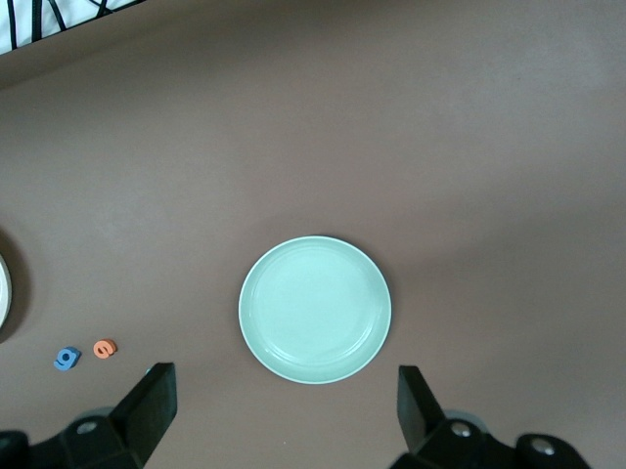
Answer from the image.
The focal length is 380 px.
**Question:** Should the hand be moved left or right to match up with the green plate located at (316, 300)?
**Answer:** right

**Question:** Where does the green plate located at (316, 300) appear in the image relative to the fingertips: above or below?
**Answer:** above

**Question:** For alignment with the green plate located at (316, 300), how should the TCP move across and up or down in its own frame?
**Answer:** right by 0.6 in; down by 2.6 in

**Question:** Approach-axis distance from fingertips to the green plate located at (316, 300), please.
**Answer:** 13.5 in

